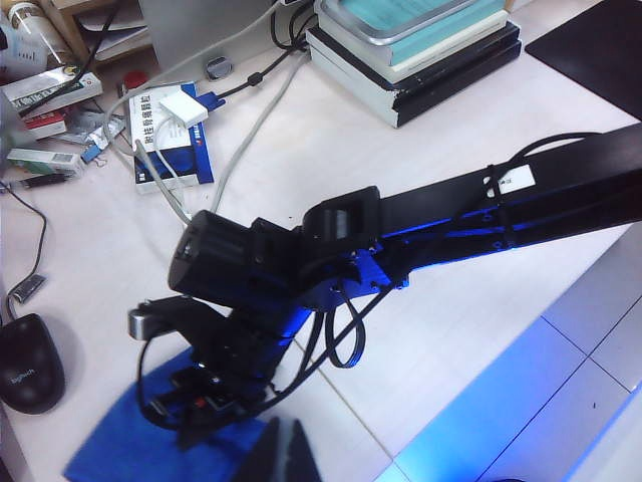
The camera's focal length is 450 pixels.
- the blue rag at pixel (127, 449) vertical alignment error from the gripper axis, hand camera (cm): down 30
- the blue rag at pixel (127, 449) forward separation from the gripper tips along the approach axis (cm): 22
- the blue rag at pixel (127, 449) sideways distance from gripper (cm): left 18
